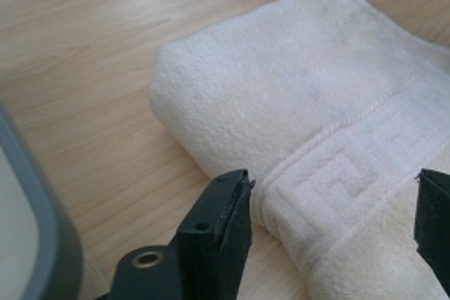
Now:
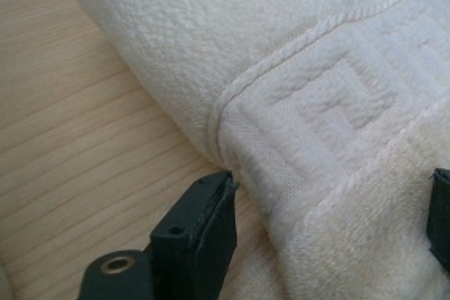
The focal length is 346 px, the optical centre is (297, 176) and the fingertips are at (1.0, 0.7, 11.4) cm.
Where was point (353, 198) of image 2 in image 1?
[352, 244]
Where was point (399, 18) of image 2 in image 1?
[378, 120]
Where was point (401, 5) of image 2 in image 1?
[379, 110]
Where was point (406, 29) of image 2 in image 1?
[382, 128]
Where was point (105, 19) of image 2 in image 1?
[177, 127]
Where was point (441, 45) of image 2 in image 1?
[407, 137]
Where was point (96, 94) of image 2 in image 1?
[163, 174]
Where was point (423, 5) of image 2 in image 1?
[394, 108]
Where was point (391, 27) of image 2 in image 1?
[372, 128]
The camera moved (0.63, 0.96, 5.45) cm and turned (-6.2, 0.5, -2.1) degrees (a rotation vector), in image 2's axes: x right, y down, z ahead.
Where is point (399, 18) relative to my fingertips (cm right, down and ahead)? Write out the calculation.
Match in image 1: (378, 120)
Lens distortion: small
Without the rotation = (378, 120) rotated by (6.2, -0.5, 2.1) degrees = (379, 84)
Shift in y = 84 − 18 = 66 px
Pixels from centre = 84 − 176 = -92 px
Depth = (focal length × move down − pixels from centre × move ahead) / shift = (346 × 0.96 − (-92) × 5.45) / 66 = (332.16 − (-501.4)) / 66 = 833.56 / 66 = 12.6 cm
Right of the camera = (x − centre x) × depth / focal length = (399 − 297) × 12.6 / 346 = 3.7 cm
Down from the camera = (y − centre y) × depth / focal length = (18 − 176) × 12.6 / 346 = -5.8 cm
From the fingertips = (right, down, depth) − fingertips = (3.7, -5.8, 12.6) − (1.0, 0.7, 11.4) = (2.7, -6.5, 1.2) cm
Between the fingers? no
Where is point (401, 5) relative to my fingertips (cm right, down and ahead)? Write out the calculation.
Match in image 1: (379, 110)
Lens distortion: small
Without the rotation = (379, 110) rotated by (6.2, -0.5, 2.1) degrees = (381, 74)
Shift in y = 74 − 5 = 69 px
Pixels from centre = 74 − 176 = -102 px
Depth = (focal length × move down − pixels from centre × move ahead) / shift = (346 × 0.96 − (-102) × 5.45) / 69 = (332.16 − (-555.9)) / 69 = 888.06 / 69 = 12.9 cm
Right of the camera = (x − centre x) × depth / focal length = (401 − 297) × 12.9 / 346 = 3.9 cm
Down from the camera = (y − centre y) × depth / focal length = (5 − 176) × 12.9 / 346 = -6.4 cm
From the fingertips = (right, down, depth) − fingertips = (3.9, -6.4, 12.9) − (1.0, 0.7, 11.4) = (2.9, -7.1, 1.5) cm
Between the fingers? no
